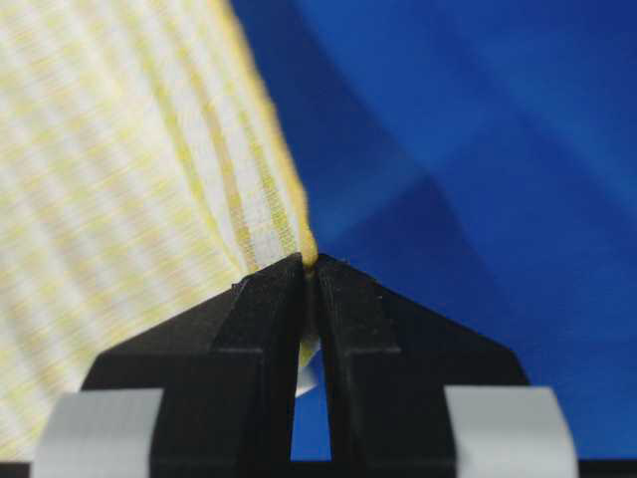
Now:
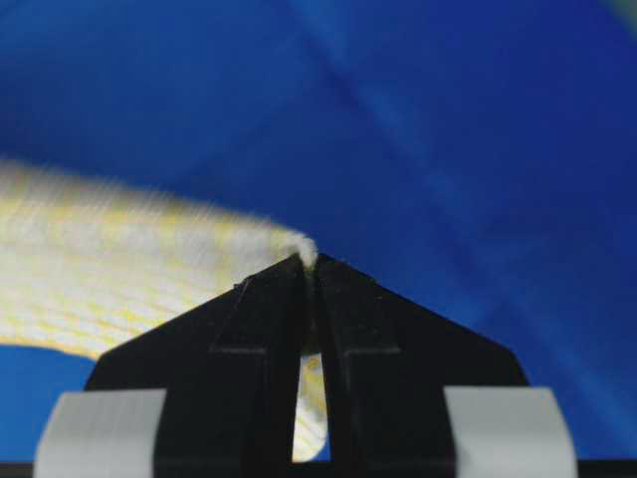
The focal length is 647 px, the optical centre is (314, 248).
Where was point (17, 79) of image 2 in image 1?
out of view
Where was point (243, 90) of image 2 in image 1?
out of view
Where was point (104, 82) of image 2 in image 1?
out of view
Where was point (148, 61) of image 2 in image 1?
out of view
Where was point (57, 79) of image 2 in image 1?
out of view
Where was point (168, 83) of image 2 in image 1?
out of view
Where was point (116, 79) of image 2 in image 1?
out of view
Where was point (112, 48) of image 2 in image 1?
out of view
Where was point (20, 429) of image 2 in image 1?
out of view
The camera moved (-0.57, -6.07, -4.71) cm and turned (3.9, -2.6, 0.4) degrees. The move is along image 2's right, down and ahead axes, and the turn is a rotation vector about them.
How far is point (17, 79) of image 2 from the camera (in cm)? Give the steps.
Same point in image 1: out of view, so can't triangulate
Estimated depth ≈ 36.8 cm
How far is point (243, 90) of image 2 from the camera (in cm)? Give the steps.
Same point in image 1: out of view, so can't triangulate
Estimated depth ≈ 33.4 cm
